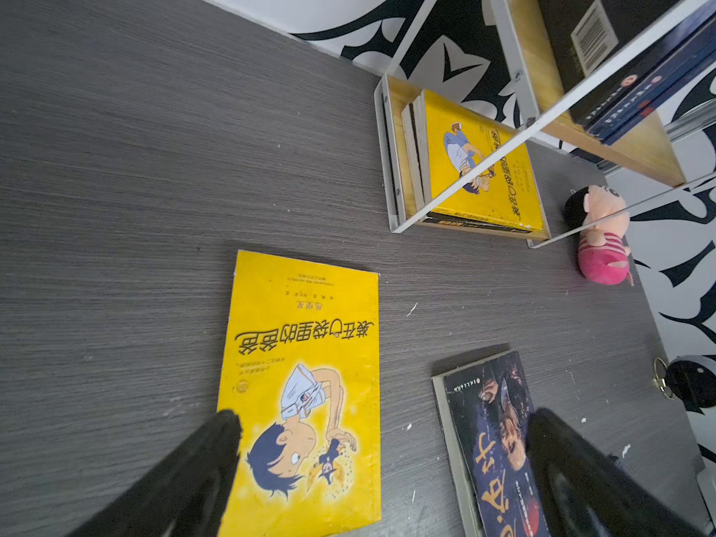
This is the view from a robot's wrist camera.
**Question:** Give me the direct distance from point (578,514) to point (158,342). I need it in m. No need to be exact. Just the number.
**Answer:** 0.27

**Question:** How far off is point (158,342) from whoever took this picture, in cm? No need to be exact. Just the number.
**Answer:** 25

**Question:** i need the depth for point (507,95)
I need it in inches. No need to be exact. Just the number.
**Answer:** 21

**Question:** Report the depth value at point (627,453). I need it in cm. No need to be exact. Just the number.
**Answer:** 47

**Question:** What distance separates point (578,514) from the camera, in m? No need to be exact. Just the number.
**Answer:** 0.08

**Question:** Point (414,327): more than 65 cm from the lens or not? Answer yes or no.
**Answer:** no

